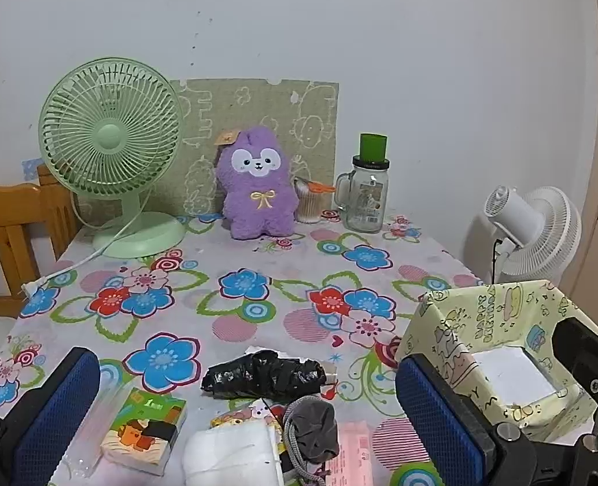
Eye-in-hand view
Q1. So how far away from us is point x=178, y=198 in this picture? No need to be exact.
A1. 28 in.

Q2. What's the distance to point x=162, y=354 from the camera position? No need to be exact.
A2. 14 in.

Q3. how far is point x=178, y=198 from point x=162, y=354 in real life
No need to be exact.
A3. 17 in.

